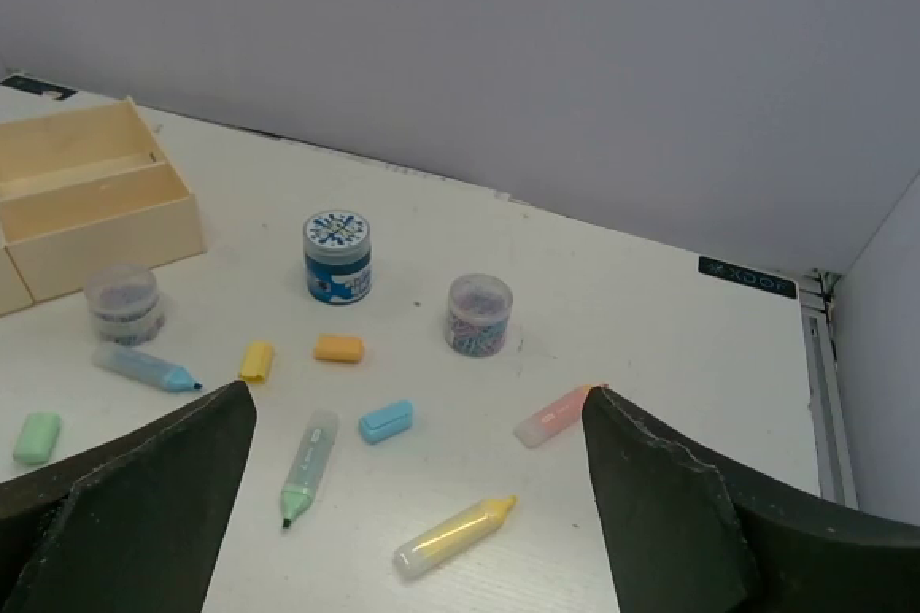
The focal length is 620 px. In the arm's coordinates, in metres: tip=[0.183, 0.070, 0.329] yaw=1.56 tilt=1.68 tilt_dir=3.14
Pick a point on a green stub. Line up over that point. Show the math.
Green stub: pixel (38, 435)
Going straight down, the gripper lands: below the image
Offset right in the image ~ -0.285 m
Offset up in the image ~ 0.182 m
Image right, in the arm's axes = (cos(yaw), sin(yaw)) = (cos(1.56), sin(1.56)) = (0.011, 1.000)
Image up, in the arm's axes = (-sin(yaw), cos(yaw)) = (-1.000, 0.011)
Move = offset right * image right + offset up * image up = -0.285 * (0.011, 1.000) + 0.182 * (-1.000, 0.011) = (-0.185, -0.283) m
Goal = tip + move = (0.183, 0.070) + (-0.185, -0.283) = (-0.002, -0.213) m
Length of the move = sqrt((-0.185)**2 + (-0.283)**2) = 0.338 m
Lined up before moving (within 0.02 m)? 0.338 >= 0.02, so no
